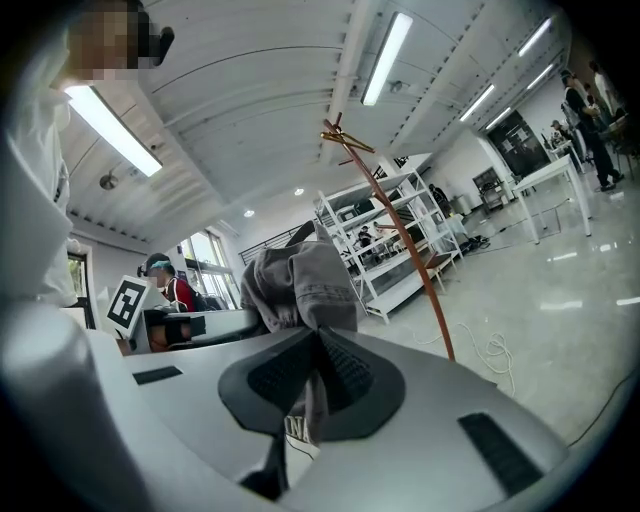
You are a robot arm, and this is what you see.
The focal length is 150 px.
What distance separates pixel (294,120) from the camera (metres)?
It's about 1.672 metres away.
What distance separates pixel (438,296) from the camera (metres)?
It's about 1.686 metres away.
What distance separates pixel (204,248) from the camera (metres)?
It's about 5.346 metres away.
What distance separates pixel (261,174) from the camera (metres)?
It's about 2.419 metres away.
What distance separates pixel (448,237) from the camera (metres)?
It's about 2.555 metres away.
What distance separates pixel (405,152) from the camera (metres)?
It's about 3.384 metres away.
